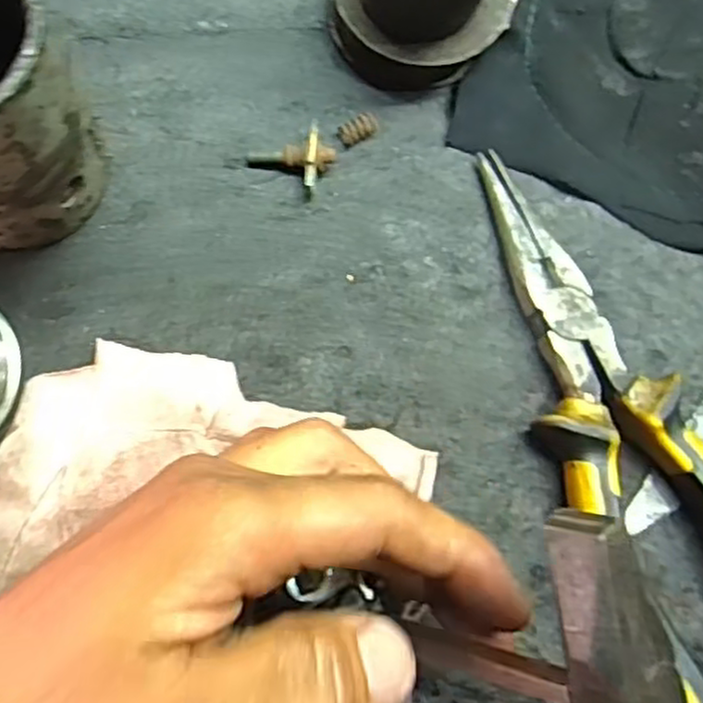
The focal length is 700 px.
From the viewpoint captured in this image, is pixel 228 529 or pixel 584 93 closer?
pixel 228 529

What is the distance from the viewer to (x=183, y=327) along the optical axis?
0.265m

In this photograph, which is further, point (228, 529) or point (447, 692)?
point (447, 692)

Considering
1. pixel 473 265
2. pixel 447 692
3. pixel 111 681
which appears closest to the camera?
pixel 111 681

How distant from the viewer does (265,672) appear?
0.166m

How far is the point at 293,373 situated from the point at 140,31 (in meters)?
0.163

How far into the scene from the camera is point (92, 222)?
264 millimetres

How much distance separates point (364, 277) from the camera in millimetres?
275

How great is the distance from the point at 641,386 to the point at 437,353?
6.6 centimetres

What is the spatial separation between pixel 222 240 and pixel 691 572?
0.196 m

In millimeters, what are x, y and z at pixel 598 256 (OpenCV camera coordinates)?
(93, -39, 286)

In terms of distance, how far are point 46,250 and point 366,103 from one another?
14.7 cm

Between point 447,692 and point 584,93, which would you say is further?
point 584,93

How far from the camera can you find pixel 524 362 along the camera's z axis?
275 mm

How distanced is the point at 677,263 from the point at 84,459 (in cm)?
23.2

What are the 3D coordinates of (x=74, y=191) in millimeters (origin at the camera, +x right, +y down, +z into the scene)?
(-101, -59, 239)

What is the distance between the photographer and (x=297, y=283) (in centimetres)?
27.2

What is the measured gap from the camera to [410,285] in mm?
276

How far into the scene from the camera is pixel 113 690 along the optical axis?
0.159m

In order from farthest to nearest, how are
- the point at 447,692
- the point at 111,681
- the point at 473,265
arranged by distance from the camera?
1. the point at 473,265
2. the point at 447,692
3. the point at 111,681

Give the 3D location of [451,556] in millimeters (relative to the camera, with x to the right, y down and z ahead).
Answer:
(23, 49, 196)

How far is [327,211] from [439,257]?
47 millimetres

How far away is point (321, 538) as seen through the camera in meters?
0.184
